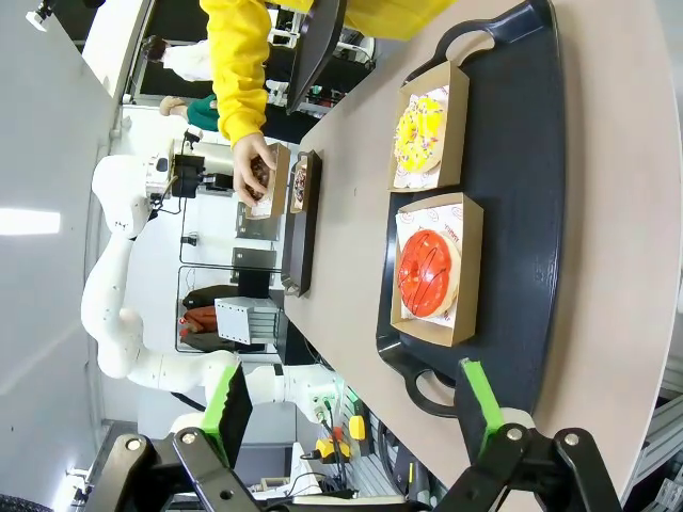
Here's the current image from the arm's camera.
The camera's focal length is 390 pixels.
**Question:** Which is nearer to the camera, would you say: the surface at (340, 372) or the surface at (306, 411)?
**Answer:** surface at (340, 372)

**Question:** checking depth order, the surface at (475, 57) or the surface at (356, 68) nearer the camera?
**Answer:** surface at (475, 57)

**Question:** If I'm looking through this camera, how far away is the surface at (544, 78)? Report lengths in cm. Round it. Just the number.
**Answer:** 28

**Question:** Please report the distance between the lens and the surface at (605, 159). Report lengths in cm. Round it. Just the number.
**Answer:** 23

**Question:** the depth at the surface at (307, 214)? Report lengths in cm. Round it. Just the number.
**Answer:** 98

**Question:** Please give distance of the surface at (307, 214) from the surface at (475, 57). Report lengths in cm. Round it. Just the number.
**Answer:** 66

